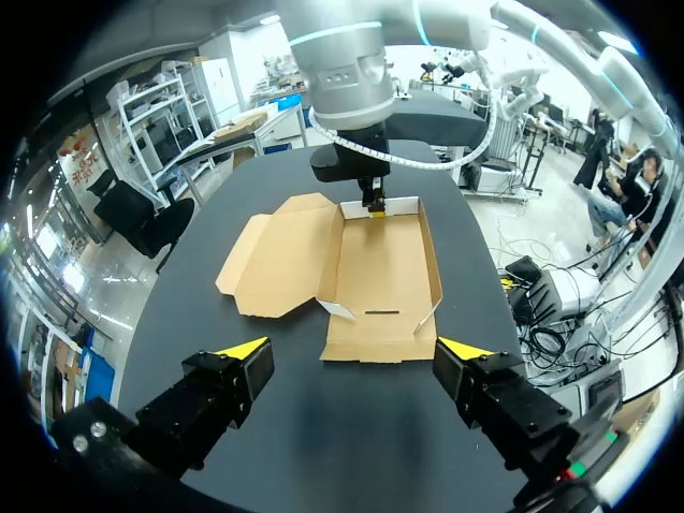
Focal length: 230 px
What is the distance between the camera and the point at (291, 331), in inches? roughly 11.5 in
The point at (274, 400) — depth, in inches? roughly 9.0 in
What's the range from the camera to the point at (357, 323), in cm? roughly 28.3 cm
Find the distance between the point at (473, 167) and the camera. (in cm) roughly 144.7 cm
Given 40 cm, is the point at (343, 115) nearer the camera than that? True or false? true
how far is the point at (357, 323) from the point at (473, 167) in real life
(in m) roughly 1.720 m
